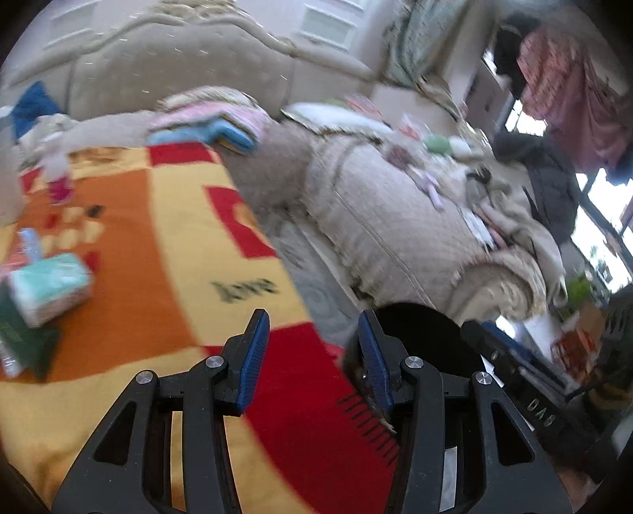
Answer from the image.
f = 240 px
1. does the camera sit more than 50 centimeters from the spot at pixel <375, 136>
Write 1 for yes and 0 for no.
1
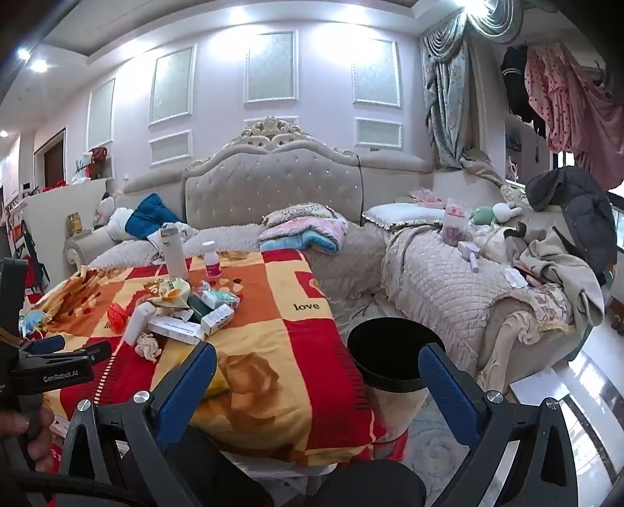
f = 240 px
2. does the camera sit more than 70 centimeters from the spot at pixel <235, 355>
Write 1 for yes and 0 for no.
0
